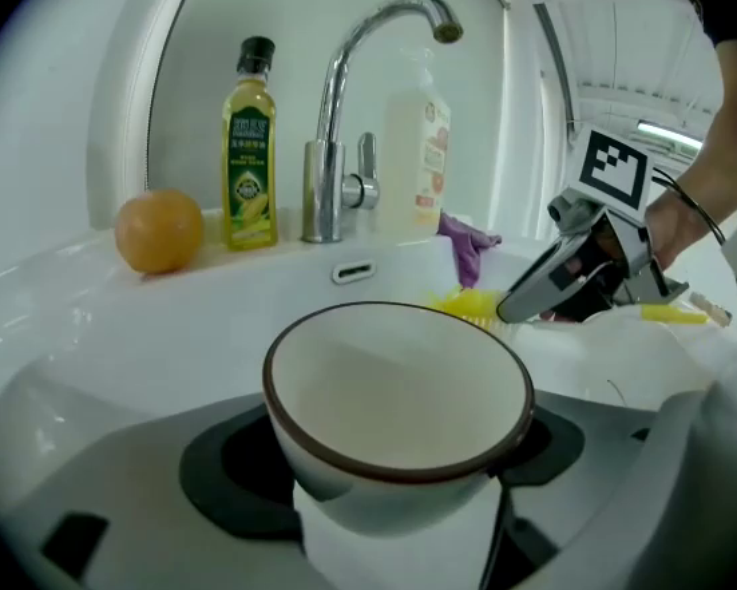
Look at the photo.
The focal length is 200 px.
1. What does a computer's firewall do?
Filters network traffic
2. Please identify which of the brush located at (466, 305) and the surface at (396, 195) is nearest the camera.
the brush located at (466, 305)
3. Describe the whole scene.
A gripper holds a white, brown-rimmed bowl in front of a white sink with a curved faucet. An orange fruit, a green-labelled bottle of yellow liquid, a pale bottle and a purple cloth-like item sit along the back edge. On the right, a person's hand holds another gripper with a black-and-white square marker, near something yellow with bristles.
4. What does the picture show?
A white bowl with a brown rim is held by a gripper over a sink, with a faucet, bottles and an orange fruit behind it.
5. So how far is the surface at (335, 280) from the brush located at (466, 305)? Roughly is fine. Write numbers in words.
fourteen centimetres
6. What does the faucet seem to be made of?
Shiny metal
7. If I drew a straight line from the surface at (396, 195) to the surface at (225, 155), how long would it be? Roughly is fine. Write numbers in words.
twenty-one centimetres
